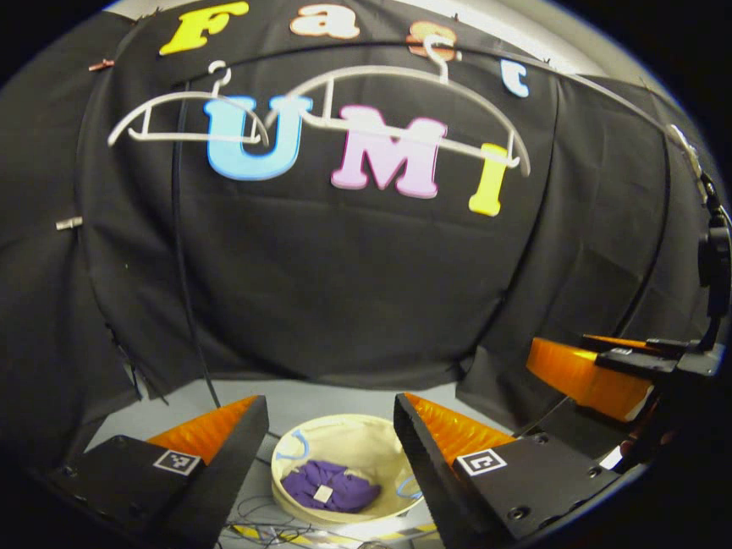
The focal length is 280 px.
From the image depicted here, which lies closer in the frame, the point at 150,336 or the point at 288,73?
the point at 288,73

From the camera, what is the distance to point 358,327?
0.934m

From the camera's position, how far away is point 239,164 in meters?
0.625

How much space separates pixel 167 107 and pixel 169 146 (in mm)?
146

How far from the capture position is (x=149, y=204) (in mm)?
608

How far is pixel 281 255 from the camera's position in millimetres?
747

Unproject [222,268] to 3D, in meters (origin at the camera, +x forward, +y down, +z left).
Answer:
(0.745, -0.021, 0.435)

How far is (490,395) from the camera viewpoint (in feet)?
3.354

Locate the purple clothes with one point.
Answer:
(332, 484)

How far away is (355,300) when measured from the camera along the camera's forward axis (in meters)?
0.871

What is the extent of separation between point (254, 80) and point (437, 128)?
53.0cm

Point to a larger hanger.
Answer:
[399,106]

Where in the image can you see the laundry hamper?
(382,434)

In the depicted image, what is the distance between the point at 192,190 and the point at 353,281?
1.893ft

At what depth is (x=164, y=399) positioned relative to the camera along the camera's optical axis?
2.619 ft

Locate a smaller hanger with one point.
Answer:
(188, 118)

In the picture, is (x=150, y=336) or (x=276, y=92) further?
(x=150, y=336)

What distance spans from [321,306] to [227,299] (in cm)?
31.2

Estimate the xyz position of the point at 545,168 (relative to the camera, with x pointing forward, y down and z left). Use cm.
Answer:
(66.1, -37.3, -58.4)

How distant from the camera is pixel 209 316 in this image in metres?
0.834
